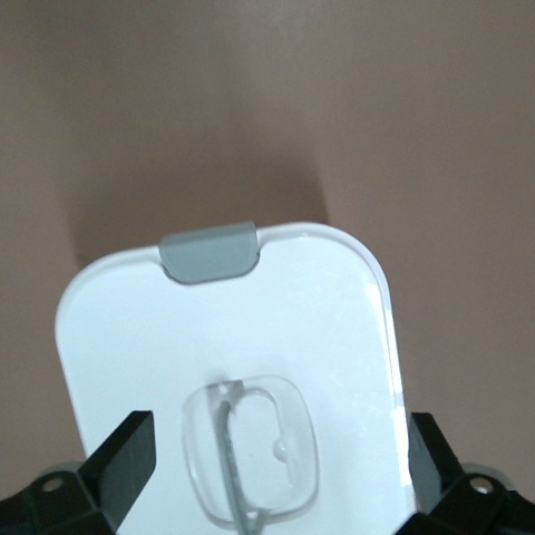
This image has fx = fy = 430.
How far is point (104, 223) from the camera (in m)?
0.42
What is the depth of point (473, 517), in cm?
9.2
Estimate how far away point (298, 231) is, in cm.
29.0
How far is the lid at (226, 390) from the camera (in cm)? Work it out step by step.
Actual span ~ 23.5 cm
Opposite edges: (75, 411), (398, 368)
Span in pixels = sqrt((398 - 75)**2 + (411 - 368)**2) = 326 px
Distance from the camera = focal length * actual span / span in pixels = 430 * 23.5 / 326 = 31.0 cm
